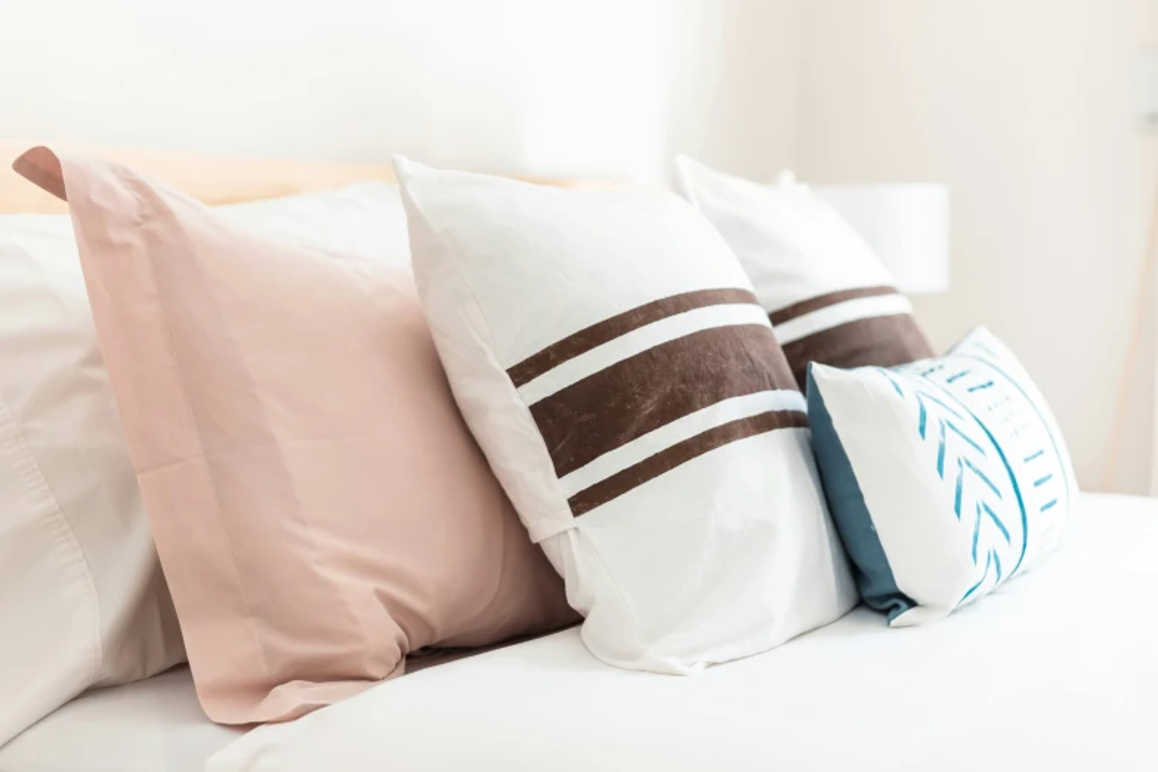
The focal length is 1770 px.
Query: How long is it, the brown striped pillow at <630, 413>?
Result: Approx. 1.8 ft
Query: Tell me the distance from the viewpoint to the white lampshade.
Result: Approx. 10.6 ft
Query: How far is the pink pillow at <292, 454> from the white lampshade at <899, 228>?
Result: Approx. 6.0 ft
